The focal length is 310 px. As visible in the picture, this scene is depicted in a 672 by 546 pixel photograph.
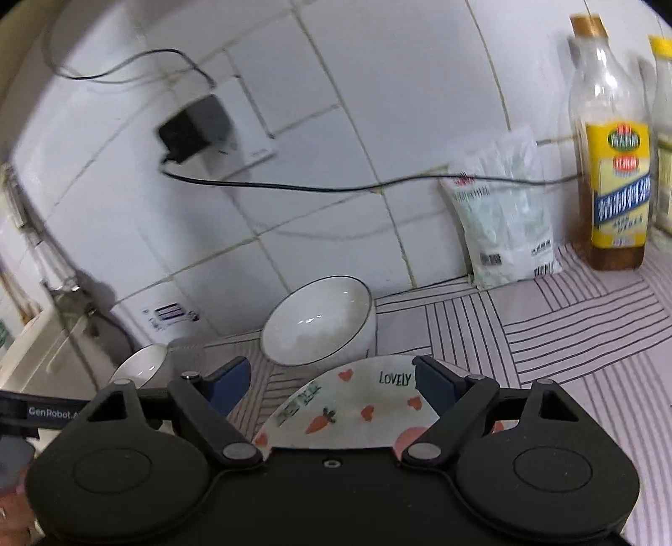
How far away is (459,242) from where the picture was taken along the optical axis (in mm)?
332

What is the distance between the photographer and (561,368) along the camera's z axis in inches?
8.01

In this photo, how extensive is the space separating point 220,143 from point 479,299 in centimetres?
31.4

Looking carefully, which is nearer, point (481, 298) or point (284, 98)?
point (284, 98)

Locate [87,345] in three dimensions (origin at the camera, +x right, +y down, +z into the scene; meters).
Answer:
(-0.402, 0.090, 0.390)

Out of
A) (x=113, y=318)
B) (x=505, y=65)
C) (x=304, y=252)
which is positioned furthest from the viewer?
(x=113, y=318)

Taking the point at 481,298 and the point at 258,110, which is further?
the point at 481,298

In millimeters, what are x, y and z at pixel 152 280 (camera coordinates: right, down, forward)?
(-262, -14, 403)

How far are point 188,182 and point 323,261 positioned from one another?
0.183m

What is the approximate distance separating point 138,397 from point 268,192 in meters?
0.275

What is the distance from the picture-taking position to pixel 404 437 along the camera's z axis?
0.663 feet

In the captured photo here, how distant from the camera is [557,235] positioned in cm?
30.3

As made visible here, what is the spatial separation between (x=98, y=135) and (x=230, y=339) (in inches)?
13.42

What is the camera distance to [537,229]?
0.824 feet

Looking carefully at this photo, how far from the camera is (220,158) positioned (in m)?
0.289

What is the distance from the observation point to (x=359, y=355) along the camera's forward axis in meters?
0.271

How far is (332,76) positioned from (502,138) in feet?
0.567

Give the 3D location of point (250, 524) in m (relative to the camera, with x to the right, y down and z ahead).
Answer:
(-0.013, 0.037, 0.038)

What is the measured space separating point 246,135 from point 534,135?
11.65 inches

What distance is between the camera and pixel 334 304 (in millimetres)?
338

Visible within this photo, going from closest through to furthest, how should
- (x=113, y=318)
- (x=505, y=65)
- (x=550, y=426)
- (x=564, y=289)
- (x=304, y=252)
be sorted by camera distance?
1. (x=550, y=426)
2. (x=505, y=65)
3. (x=564, y=289)
4. (x=304, y=252)
5. (x=113, y=318)

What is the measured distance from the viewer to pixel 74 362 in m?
0.351

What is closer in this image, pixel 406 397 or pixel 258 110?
pixel 406 397
